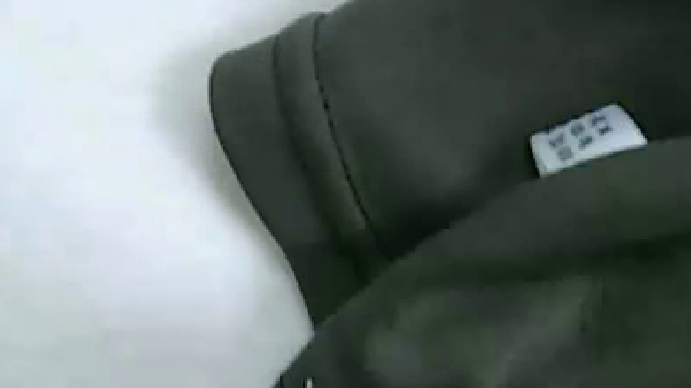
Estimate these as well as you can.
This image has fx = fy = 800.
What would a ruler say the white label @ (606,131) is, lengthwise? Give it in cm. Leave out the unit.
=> 1.7
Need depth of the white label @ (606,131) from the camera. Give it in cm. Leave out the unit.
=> 13.2
